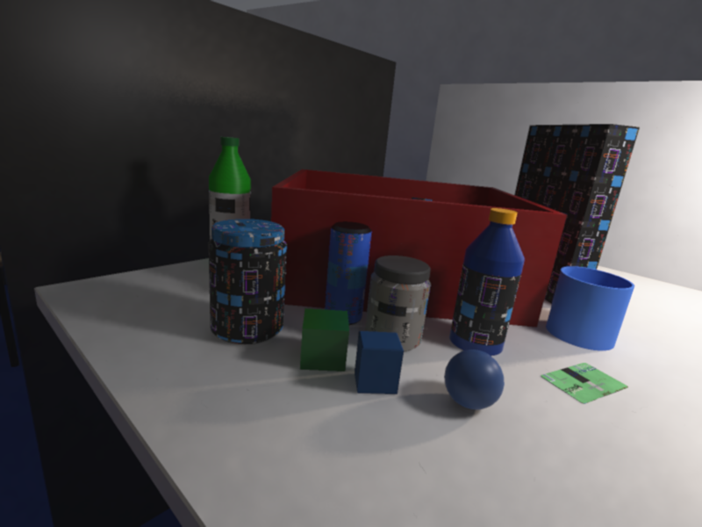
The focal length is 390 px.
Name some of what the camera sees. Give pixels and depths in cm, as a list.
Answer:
- bottle [488, 286]: 46.4 cm
- mug [589, 307]: 51.9 cm
- block [325, 340]: 41.6 cm
- can [347, 269]: 50.4 cm

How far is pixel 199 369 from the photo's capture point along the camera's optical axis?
1.344 ft

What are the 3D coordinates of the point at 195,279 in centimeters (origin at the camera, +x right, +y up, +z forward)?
(-25.3, -2.6, 63.9)

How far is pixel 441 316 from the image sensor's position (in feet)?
1.908

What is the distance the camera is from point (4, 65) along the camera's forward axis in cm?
61.5

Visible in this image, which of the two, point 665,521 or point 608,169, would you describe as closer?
point 665,521

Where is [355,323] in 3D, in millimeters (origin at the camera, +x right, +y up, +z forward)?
(7, -83, 542)

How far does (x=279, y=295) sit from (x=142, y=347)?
160 mm

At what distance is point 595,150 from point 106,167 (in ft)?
2.809

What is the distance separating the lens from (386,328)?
465 mm

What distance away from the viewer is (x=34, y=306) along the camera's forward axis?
0.732 meters

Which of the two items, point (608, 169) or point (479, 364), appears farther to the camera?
point (608, 169)

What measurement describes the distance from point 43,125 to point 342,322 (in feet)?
2.107

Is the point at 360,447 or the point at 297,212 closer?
the point at 360,447

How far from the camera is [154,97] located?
2.562 ft

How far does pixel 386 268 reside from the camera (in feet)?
1.485

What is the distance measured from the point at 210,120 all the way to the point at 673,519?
95.1 centimetres

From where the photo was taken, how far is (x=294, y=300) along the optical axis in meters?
0.577
